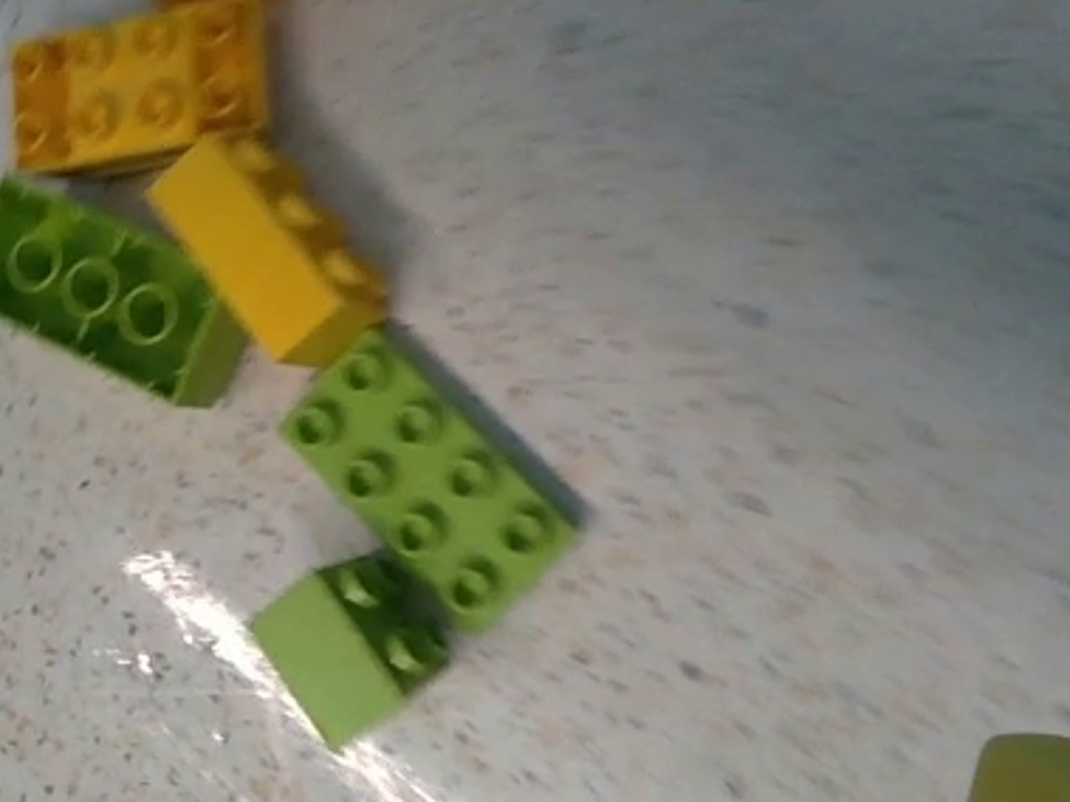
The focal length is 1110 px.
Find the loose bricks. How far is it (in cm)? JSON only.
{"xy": [422, 484], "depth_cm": 23.5}
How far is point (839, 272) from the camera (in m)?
0.22
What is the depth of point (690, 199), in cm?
23.2
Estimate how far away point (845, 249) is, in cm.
22.4
